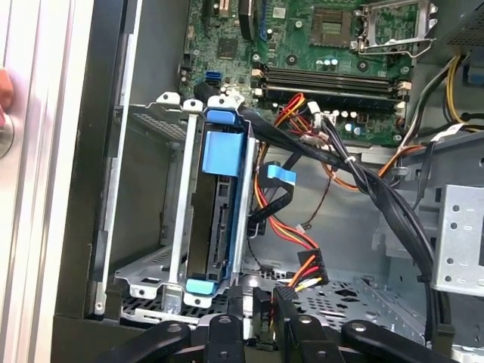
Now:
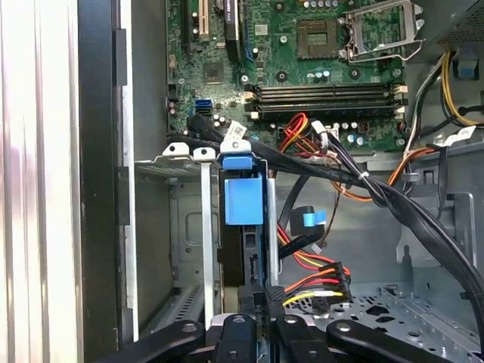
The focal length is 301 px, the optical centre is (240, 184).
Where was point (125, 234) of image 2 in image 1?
[111, 165]
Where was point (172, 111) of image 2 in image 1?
[183, 79]
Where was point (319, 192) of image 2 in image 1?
[311, 175]
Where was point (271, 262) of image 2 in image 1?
[240, 215]
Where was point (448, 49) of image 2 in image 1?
[458, 52]
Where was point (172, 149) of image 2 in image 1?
[166, 97]
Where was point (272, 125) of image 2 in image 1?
[274, 104]
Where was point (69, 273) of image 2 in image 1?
hidden
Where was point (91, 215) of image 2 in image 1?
[85, 142]
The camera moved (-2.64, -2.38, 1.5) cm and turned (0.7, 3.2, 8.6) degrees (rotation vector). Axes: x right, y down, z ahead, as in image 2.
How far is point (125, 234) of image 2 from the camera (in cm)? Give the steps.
Same point in image 1: (111, 165)
Lens distortion: small
Corrected for the turn = (111, 165) rotated by (-0.7, -3.2, -8.6) degrees = (90, 190)
Parallax in y = 190 - 234 = -44 px
Pixels from centre = 190 - 184 = 6 px
Depth = (focal length * move down - pixels from centre * move ahead) / parallax = (301 * (-2.38) - 6 * 1.5) / (-44) = (-716.38 - 9) / (-44) = -725.38 / (-44) = 16.5 cm
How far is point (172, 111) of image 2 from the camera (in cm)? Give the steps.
Same point in image 1: (183, 79)
Lens distortion: small
Corrected for the turn = (183, 79) rotated by (-0.7, -3.2, -8.6) degrees = (151, 93)
Parallax in x = 151 - 172 = -21 px
Pixels from centre = 151 - 240 = -89 px
Depth = (focal length * move right - pixels from centre * move ahead) / parallax = (301 * (-2.64) - (-89) * 1.5) / (-21) = (-794.64 - (-133.5)) / (-21) = -661.14 / (-21) = 31.5 cm
